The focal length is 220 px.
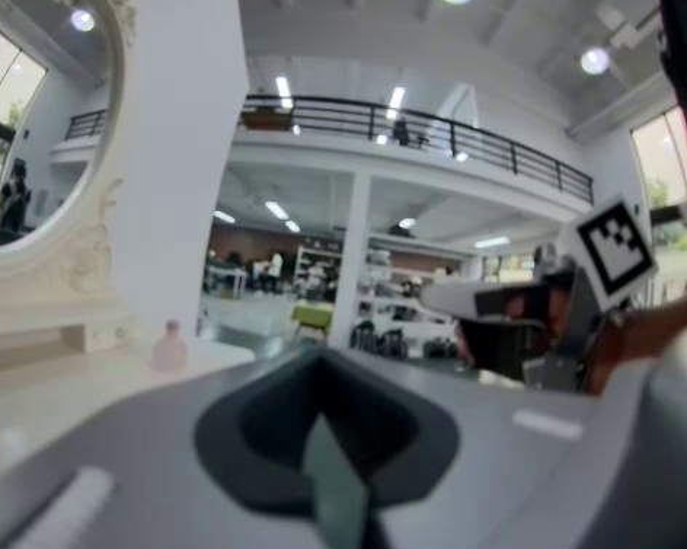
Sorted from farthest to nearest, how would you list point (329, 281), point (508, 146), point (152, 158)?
point (329, 281), point (508, 146), point (152, 158)

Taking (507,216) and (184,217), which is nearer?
(184,217)

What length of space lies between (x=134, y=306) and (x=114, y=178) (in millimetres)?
410

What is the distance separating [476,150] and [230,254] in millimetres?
6469

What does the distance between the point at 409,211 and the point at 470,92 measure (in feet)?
8.942

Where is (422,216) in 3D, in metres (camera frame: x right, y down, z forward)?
(1.579, -1.112, 4.159)

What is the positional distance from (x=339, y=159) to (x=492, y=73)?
3.424 metres

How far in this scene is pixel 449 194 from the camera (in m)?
2.814

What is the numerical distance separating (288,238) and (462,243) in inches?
189.58

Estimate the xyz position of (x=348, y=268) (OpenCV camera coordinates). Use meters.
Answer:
(0.063, -0.068, 2.678)

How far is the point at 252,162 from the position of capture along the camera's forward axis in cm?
253.8

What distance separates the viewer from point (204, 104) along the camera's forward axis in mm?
617

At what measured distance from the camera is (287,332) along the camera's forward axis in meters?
3.392

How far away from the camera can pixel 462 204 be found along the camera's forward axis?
11.102 feet

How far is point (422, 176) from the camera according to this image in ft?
8.749

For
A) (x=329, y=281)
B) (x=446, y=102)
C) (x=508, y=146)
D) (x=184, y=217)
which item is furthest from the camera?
(x=329, y=281)

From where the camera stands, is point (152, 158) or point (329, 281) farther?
point (329, 281)

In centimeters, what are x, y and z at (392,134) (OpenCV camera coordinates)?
(84.2, -221.5, 310.4)

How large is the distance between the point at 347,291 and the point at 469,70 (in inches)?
170.18

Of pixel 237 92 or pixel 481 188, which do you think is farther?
pixel 481 188

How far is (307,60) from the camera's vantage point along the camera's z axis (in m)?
3.226

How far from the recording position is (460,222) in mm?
4315

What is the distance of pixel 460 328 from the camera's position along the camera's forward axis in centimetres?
20.8
